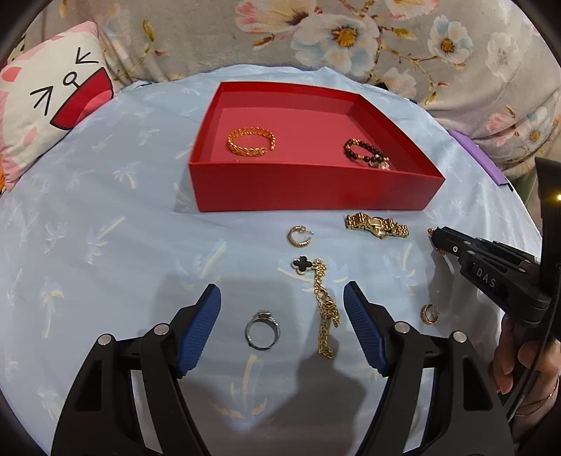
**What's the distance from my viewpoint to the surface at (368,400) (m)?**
around 0.094 meters

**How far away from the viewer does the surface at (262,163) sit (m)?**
around 0.141 meters

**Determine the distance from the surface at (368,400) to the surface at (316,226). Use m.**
around 0.139 meters

